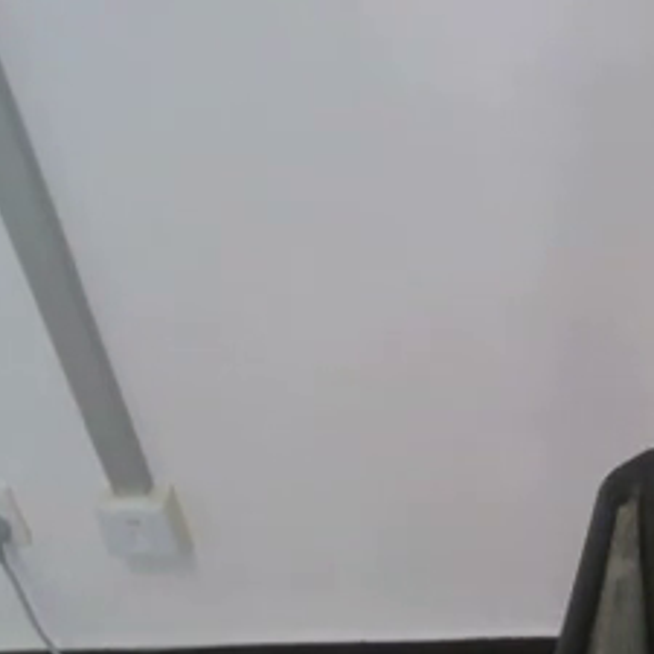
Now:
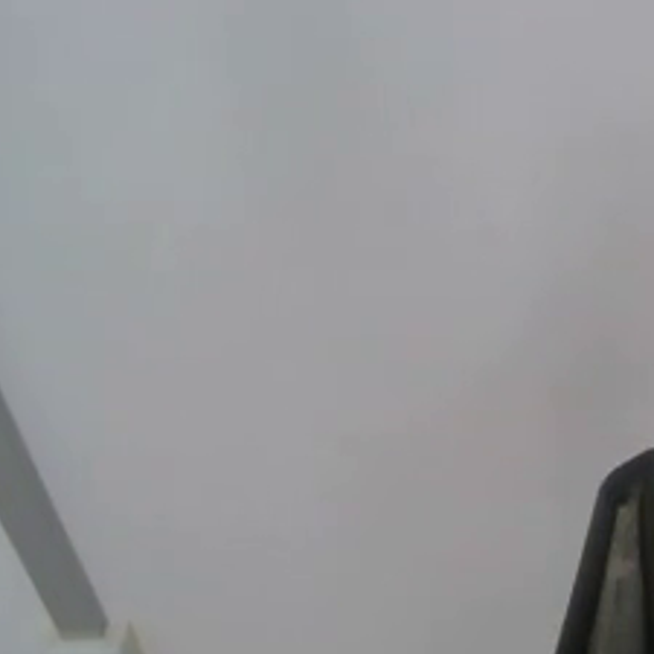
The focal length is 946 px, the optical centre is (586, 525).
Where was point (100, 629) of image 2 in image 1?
[146, 487]
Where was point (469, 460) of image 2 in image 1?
[476, 333]
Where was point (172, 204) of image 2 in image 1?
[233, 91]
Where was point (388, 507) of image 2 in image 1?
[405, 376]
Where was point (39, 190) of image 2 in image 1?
[123, 76]
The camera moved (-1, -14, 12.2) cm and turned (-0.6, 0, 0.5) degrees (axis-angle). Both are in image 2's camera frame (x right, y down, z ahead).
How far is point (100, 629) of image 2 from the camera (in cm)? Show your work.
In image 1: (146, 487)
Lens distortion: small
Corrected for the turn = (146, 487) rotated by (0.6, 0, -0.5) degrees = (145, 481)
Disparity in y = 481 − 629 = -148 px
Pixels from centre = 481 − 525 = -44 px
Depth = (focal length × move down − pixels from centre × move ahead) / disparity = (946 × (-14) − (-44) × 12.2) / (-148) = (-13244 − (-536.8)) / (-148) = -12707.2 / (-148) = 85.9 cm
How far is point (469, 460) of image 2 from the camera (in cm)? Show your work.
In image 1: (476, 333)
Lens distortion: small
Corrected for the turn = (476, 333) rotated by (0.6, 0, -0.5) degrees = (474, 324)
Disparity in y = 324 − 460 = -136 px
Pixels from centre = 324 − 525 = -201 px
Depth = (focal length × move down − pixels from centre × move ahead) / disparity = (946 × (-14) − (-201) × 12.2) / (-136) = (-13244 − (-2452.2)) / (-136) = -10791.8 / (-136) = 79.4 cm
